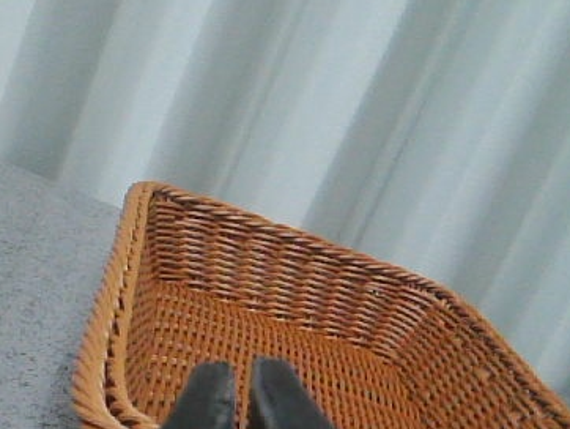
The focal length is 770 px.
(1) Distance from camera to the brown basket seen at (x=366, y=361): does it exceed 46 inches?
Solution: No.
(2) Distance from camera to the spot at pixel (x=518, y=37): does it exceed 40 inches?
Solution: No.
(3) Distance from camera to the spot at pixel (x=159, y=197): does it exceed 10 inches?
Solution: Yes.
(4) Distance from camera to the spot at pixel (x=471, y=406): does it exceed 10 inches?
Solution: Yes.
